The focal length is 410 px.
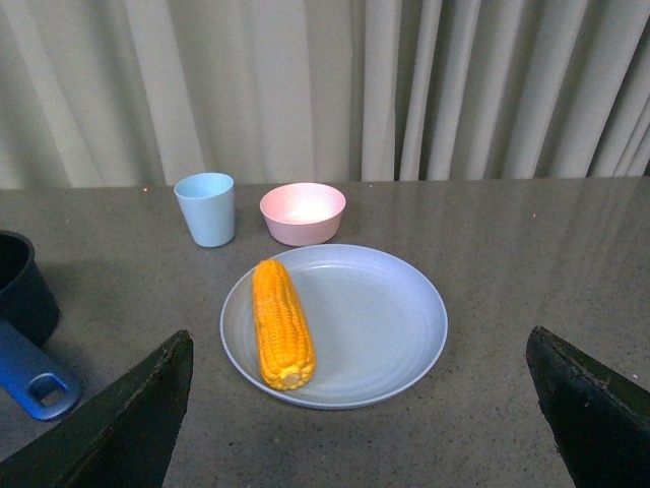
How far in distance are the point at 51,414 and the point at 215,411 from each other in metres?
0.125

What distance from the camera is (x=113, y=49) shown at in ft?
1.987

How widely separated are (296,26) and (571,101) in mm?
459

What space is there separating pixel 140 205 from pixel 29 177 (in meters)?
0.253

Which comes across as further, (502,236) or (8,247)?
(502,236)

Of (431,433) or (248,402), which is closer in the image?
(431,433)

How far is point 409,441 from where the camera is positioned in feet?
1.028

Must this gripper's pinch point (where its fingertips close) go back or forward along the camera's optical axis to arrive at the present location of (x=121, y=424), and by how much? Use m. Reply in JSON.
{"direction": "back", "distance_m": 0.031}

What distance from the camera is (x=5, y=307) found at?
34.7cm

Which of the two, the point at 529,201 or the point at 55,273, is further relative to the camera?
the point at 529,201

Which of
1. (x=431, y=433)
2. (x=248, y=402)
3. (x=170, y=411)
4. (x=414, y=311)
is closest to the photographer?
(x=170, y=411)

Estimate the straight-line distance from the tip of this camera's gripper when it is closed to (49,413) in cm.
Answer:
24.0

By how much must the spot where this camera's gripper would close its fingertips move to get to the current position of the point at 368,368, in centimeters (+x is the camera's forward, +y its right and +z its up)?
(26.7, 3.1, -8.6)

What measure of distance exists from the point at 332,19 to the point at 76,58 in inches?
14.82

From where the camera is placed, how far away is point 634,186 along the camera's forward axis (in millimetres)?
693

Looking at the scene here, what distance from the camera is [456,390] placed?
351 millimetres

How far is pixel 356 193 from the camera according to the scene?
0.671m

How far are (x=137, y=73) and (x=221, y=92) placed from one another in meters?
0.129

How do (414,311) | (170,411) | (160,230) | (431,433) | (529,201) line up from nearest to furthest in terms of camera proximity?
1. (170,411)
2. (431,433)
3. (414,311)
4. (160,230)
5. (529,201)

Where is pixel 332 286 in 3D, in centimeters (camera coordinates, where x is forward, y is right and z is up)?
(46.5, 0.8, -4.3)

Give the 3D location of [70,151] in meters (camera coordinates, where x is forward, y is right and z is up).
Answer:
(0.670, -0.426, 0.162)

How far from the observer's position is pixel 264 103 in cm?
63.1

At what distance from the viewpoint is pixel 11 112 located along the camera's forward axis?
0.655 m

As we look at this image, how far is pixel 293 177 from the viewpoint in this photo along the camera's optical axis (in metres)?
0.705

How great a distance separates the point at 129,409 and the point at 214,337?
34.9cm

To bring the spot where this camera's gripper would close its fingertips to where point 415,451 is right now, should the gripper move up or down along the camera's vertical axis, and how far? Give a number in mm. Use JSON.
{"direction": "down", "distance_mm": 132}

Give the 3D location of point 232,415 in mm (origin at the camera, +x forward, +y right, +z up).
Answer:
(333, -77, -138)
